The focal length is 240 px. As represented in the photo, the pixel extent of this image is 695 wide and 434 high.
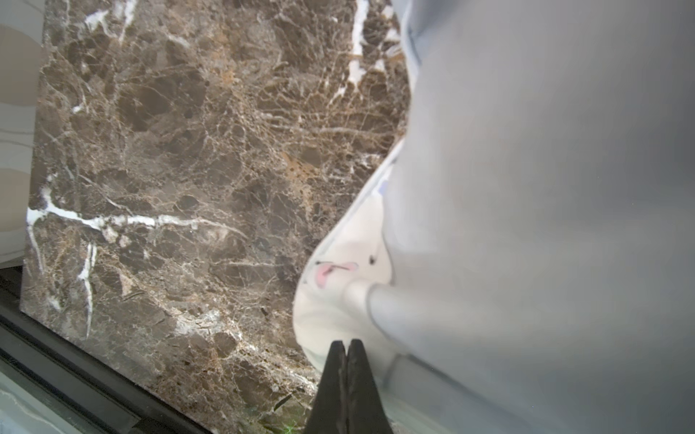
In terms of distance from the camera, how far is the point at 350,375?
2.97 inches

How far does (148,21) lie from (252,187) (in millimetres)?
115

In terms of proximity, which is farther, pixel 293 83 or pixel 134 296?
pixel 134 296

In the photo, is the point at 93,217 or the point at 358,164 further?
the point at 93,217

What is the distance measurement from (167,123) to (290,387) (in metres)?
0.17

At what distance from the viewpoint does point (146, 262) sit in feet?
0.54

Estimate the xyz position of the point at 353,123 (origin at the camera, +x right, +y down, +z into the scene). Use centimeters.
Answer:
(0.4, -4.3, 12.1)

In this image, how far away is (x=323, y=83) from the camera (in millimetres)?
123

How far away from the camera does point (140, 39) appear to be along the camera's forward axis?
0.486 ft

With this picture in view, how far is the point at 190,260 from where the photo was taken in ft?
0.51

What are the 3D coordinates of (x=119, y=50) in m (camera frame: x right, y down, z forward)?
(-0.143, -0.098, 0.153)

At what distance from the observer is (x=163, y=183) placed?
154mm

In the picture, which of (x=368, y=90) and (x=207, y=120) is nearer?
(x=368, y=90)

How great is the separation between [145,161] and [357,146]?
0.14 m

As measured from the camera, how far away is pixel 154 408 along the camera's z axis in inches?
6.84

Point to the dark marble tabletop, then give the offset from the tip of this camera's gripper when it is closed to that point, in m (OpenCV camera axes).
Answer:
(188, 150), offset (-0.095, -0.088, 0.051)

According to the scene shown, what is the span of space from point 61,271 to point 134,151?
0.12m

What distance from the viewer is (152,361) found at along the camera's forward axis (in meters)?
0.17
